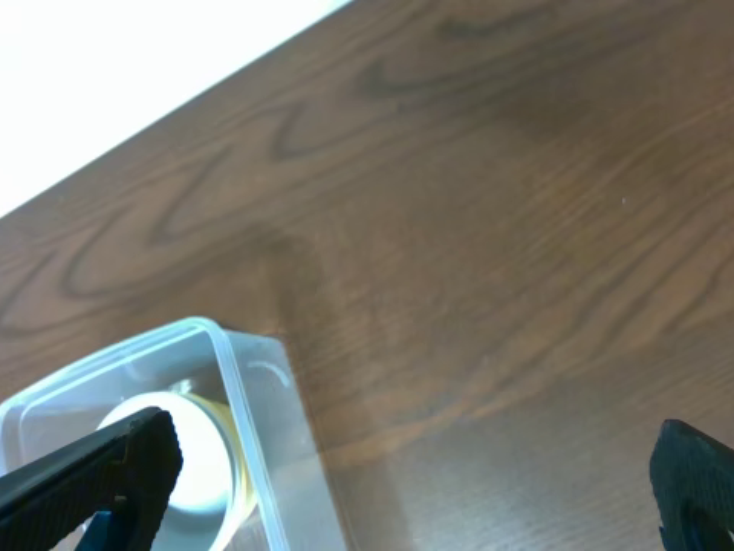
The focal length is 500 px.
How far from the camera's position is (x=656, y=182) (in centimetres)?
31.6

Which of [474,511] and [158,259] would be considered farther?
[158,259]

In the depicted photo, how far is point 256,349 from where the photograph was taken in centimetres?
39.1

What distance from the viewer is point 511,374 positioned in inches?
13.03

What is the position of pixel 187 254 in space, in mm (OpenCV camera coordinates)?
(-153, -18, 440)

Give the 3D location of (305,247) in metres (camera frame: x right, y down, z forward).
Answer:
(-0.048, -0.023, 0.401)

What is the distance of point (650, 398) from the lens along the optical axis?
0.980ft

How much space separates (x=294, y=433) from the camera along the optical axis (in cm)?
38.0

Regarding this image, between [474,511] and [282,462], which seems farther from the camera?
[282,462]

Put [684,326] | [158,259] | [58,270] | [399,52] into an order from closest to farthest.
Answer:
[684,326] < [399,52] < [158,259] < [58,270]

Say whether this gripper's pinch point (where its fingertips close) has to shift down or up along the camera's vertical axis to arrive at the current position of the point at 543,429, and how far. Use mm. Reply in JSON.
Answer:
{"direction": "down", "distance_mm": 67}

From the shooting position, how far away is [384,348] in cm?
36.6

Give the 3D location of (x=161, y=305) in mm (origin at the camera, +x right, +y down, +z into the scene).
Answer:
(-175, 26, 441)

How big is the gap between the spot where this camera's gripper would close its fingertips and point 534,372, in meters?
0.26

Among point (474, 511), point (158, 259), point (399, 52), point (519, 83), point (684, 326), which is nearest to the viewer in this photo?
point (684, 326)

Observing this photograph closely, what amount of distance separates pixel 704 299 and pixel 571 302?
0.08 metres

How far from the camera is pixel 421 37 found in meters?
0.39

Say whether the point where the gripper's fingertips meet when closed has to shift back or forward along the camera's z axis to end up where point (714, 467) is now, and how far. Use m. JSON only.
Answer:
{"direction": "back", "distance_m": 0.024}

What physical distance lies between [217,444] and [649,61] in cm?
38.7

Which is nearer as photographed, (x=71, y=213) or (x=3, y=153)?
(x=3, y=153)

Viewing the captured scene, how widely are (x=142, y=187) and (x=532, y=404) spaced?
384 millimetres

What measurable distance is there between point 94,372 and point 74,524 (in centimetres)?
28.9

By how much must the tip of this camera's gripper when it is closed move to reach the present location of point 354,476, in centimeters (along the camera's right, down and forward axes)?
(-1.7, 11.0, 26.4)

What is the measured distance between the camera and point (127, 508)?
86 millimetres

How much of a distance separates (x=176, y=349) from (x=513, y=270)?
23.3 centimetres

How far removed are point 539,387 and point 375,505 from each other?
0.466ft

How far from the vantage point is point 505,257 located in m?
0.34
